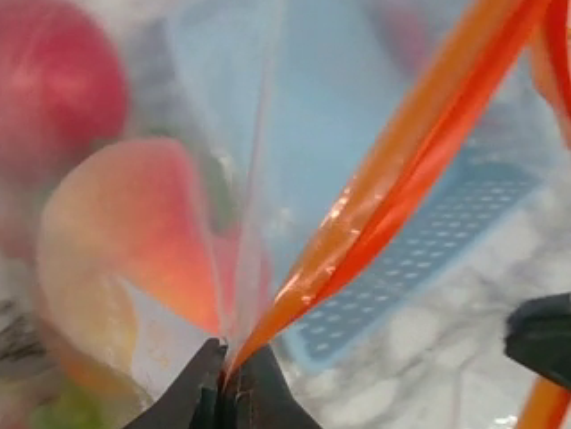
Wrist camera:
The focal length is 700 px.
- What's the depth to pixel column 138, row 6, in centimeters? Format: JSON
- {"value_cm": 41.3}
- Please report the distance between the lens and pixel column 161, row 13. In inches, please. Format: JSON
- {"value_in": 16.7}
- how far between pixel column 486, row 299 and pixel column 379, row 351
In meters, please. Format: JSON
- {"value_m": 0.145}
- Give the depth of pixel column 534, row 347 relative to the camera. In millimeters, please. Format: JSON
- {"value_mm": 198}
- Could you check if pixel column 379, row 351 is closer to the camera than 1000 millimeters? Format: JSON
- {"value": true}
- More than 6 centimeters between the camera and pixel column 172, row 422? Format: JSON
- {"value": true}
